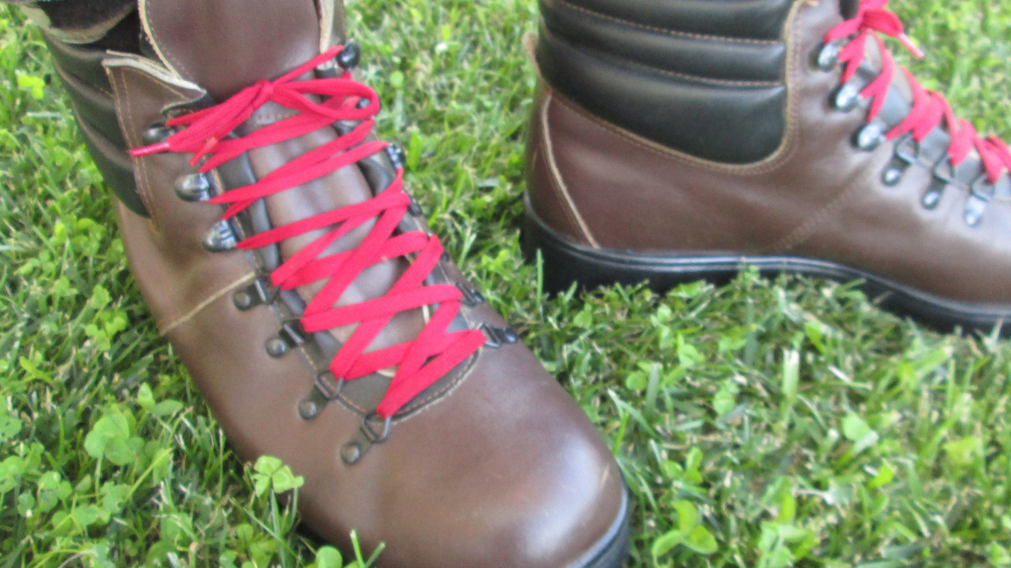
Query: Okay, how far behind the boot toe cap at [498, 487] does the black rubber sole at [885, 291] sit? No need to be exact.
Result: 14 centimetres
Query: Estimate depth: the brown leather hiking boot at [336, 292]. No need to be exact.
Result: 38 centimetres
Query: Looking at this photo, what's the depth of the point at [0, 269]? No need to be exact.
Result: 46 centimetres
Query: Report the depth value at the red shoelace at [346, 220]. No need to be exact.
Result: 39 centimetres
